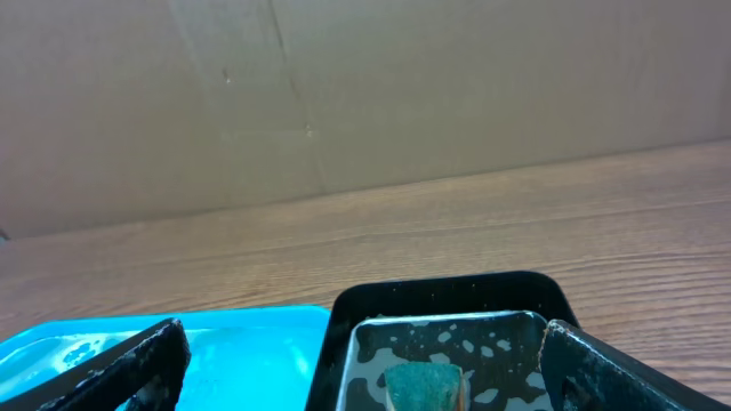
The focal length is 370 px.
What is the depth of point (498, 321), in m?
0.317
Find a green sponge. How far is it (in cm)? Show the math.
Position in the image: (425, 386)
Opposite edges: (385, 385), (463, 385)
Size in pixels = 463 - 385 = 78 px
Actual size ~ 5.2 cm
Distance from the camera = focal length * actual size / size in pixels = 370 * 5.2 / 78 = 24.7 cm
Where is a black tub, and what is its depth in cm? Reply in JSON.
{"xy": [458, 293], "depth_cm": 32.8}
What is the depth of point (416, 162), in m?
0.611
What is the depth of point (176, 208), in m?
0.712
